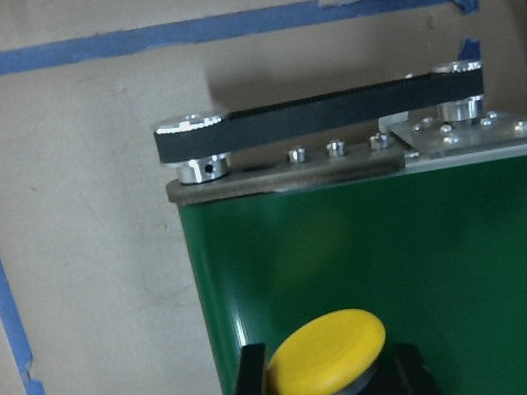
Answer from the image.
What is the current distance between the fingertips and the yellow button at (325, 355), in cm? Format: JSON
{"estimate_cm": 2.5}

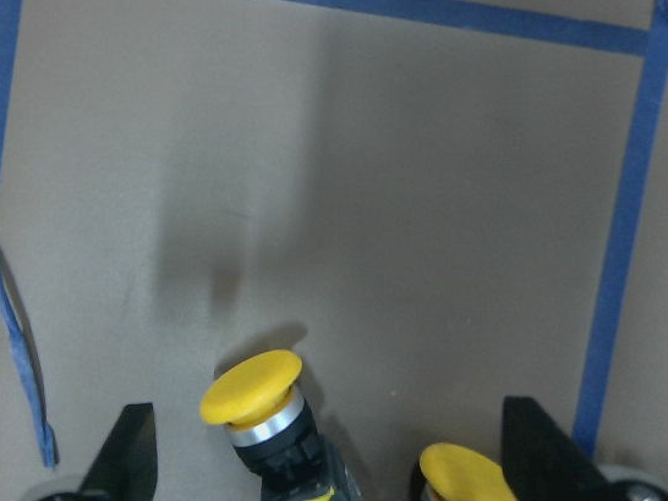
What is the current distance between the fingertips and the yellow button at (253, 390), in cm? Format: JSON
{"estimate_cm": 3.2}

